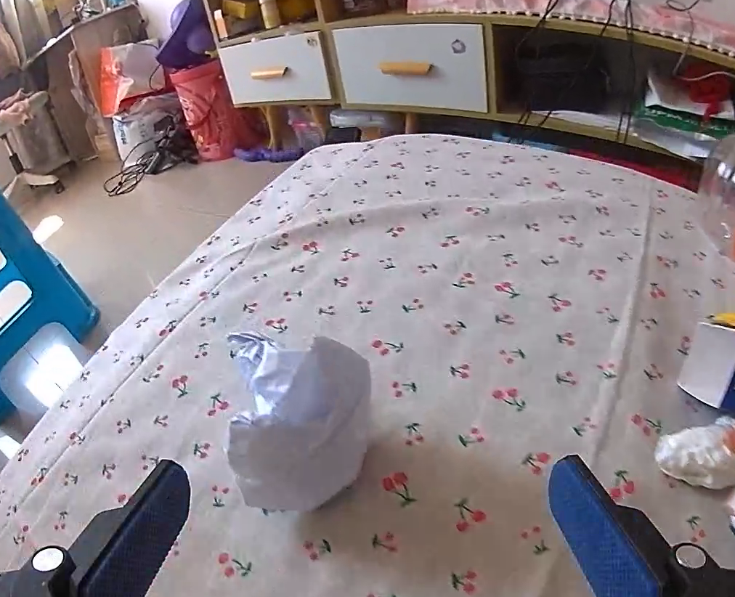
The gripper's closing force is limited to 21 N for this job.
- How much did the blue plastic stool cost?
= Can't tell from the photo.
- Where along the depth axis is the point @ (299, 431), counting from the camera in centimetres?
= 17
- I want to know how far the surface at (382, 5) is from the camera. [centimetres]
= 94
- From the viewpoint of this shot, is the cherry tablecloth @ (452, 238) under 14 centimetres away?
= Nope
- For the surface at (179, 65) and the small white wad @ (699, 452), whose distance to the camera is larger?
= surface at (179, 65)
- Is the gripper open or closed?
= The gripper is open.
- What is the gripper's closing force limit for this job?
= 21 N
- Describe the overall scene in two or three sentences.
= A table covered with a white, cherry-patterned cloth fills most of the view, with a crumpled piece of white paper on it between two dark gripper fingers. A few other items sit at the right edge of the table, and a blue plastic stool stands on the left. Behind the table is a wooden cabinet with white drawers, along with cables, a red bin and assorted clutter.
